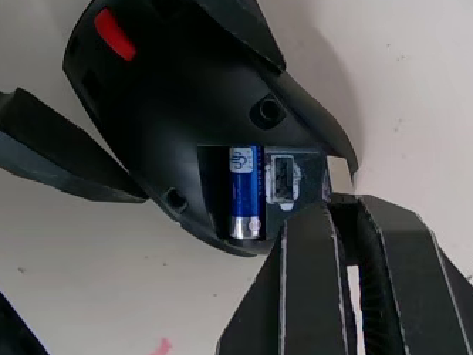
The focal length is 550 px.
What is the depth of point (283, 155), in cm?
16.7
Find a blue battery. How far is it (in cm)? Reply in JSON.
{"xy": [246, 165], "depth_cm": 17.0}
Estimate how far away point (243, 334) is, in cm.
6.8
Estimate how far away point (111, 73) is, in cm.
17.3
